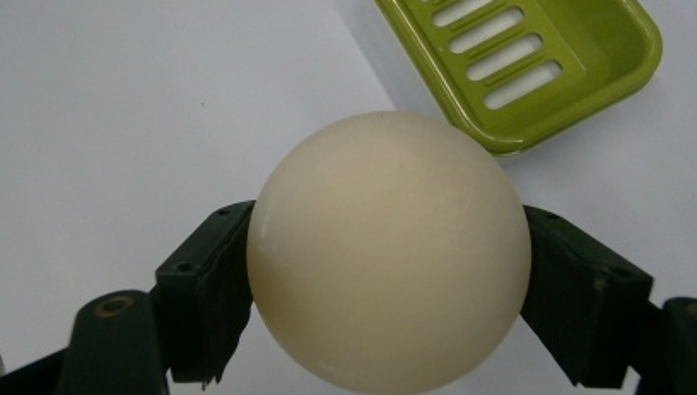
Measure how far the spot at pixel <246, 240> and the green slotted soap dish @ <537, 60> are from each other. Use centimeters. Round it. Digits only. Answer: 17
Is the distance from the camera to the cream round soap @ <390, 252> greater than the distance to the green slotted soap dish @ <537, 60>? Answer: no
Looking at this photo, would you say the spot at pixel <69, 21> is nearer to the camera than the spot at pixel <685, 206>? Answer: no
does the spot at pixel <550, 96> exceed 40 cm in distance from the camera Answer: no
How far off is the spot at pixel <568, 312> from the cream round soap @ <390, 252> in centimeters? Round it. Digits only. Answer: 4
From this vantage point, how far off is the spot at pixel <568, 312> in centimeters? Round it. Digits only. Answer: 7
